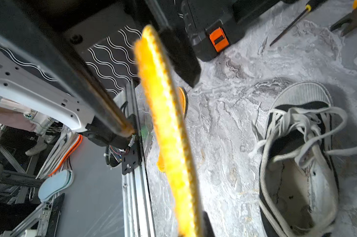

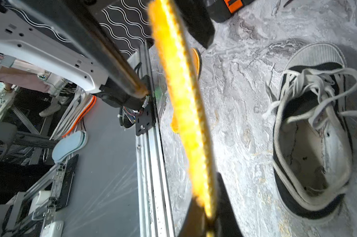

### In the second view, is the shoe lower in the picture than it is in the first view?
No.

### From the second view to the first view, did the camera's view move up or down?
Up.

